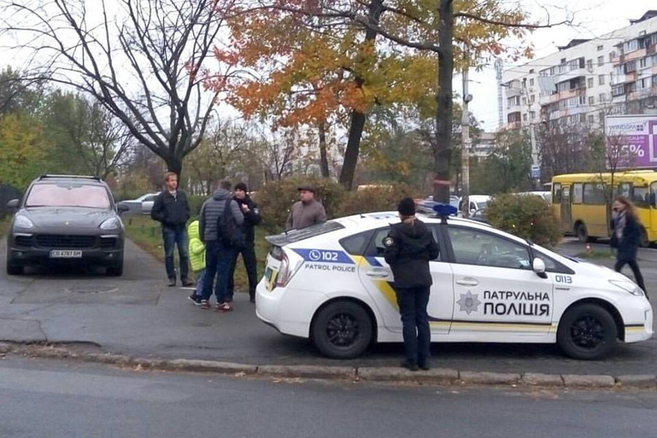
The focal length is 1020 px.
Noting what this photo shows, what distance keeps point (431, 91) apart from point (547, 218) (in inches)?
145

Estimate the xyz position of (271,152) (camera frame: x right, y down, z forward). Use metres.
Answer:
(-2.99, -3.45, 53.41)

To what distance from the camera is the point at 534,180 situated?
53406mm

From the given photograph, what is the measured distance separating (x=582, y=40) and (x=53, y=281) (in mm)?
9678

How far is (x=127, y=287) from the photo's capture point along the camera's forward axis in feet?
50.9

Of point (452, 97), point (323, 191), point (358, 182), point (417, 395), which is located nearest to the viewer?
point (417, 395)

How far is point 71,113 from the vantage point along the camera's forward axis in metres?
54.7

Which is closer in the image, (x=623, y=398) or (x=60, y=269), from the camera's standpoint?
(x=623, y=398)

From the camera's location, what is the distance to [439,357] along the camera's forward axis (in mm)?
10820

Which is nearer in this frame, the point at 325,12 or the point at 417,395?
the point at 417,395

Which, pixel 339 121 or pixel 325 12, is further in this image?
pixel 339 121

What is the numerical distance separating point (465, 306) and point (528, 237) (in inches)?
427

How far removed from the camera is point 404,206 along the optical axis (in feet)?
32.8

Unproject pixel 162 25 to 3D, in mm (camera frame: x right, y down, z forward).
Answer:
(-4747, -5540, 29250)

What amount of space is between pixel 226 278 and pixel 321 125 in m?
10.7

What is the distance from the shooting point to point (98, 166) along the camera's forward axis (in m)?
55.1

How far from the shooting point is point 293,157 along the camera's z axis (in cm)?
4656

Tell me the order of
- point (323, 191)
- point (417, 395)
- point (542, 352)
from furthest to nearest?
point (323, 191) > point (542, 352) > point (417, 395)

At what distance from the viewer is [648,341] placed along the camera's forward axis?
11.9 metres

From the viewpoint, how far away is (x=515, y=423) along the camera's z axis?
8.16 meters

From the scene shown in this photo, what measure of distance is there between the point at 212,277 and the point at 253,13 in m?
6.04

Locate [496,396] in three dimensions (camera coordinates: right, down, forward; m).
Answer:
(1.53, 1.62, 9.32)

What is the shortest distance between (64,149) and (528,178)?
24.9 metres
